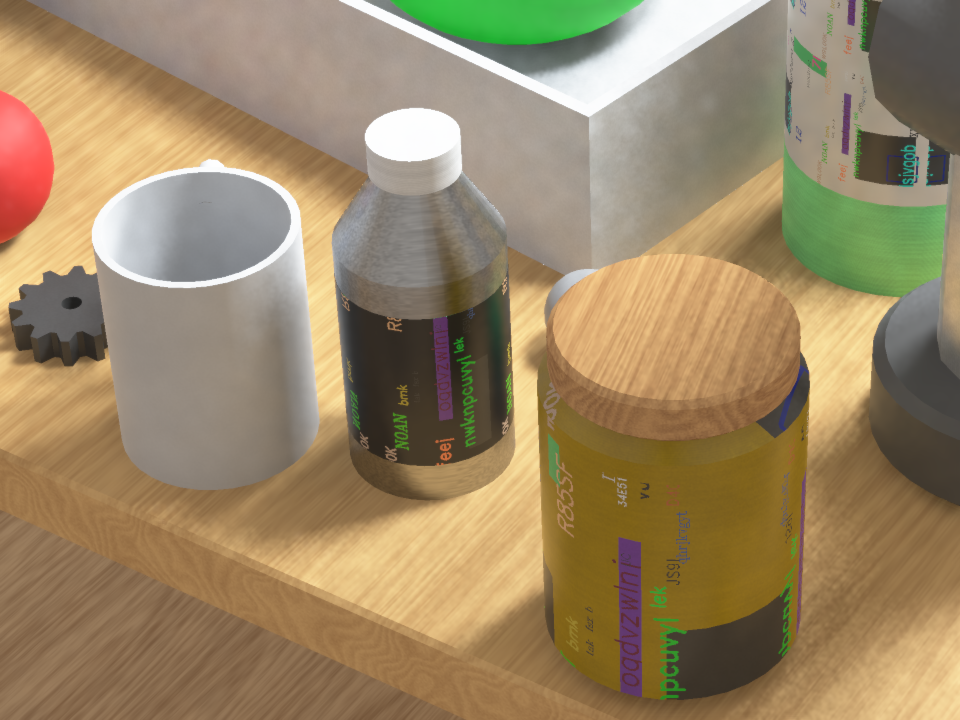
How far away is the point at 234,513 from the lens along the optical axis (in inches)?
37.95

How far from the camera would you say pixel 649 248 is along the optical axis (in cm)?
107.2

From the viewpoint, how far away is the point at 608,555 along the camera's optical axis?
85.0 centimetres

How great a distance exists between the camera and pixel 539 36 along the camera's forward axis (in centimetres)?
115.1

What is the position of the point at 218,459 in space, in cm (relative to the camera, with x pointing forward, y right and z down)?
(96.6, -8.7, 3.3)

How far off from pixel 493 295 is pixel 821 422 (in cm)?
13.5

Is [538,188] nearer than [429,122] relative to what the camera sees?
No

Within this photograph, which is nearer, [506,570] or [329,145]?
[506,570]

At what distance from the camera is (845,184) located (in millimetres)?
1023

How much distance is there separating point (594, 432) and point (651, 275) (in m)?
0.06

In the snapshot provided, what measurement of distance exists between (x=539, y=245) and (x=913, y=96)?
0.21 m

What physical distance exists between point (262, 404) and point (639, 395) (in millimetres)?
185

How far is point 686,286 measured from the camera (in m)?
0.85

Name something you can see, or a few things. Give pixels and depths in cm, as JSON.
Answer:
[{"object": "jar", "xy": [673, 475], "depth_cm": 82.3}, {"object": "bottle", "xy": [424, 316], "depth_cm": 91.8}]

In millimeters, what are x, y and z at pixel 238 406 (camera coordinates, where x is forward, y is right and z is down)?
(954, -80, 15)

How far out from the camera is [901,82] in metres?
0.90

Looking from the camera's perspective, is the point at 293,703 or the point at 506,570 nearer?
the point at 506,570

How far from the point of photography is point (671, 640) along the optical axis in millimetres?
863
